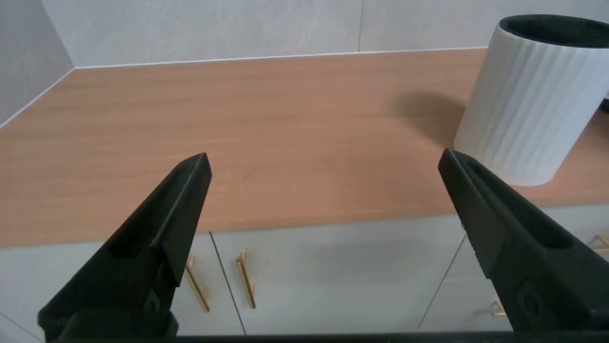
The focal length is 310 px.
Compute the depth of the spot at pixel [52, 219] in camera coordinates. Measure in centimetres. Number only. 41.4
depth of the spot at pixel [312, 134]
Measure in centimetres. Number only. 56.5
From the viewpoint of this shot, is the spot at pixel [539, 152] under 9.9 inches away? no
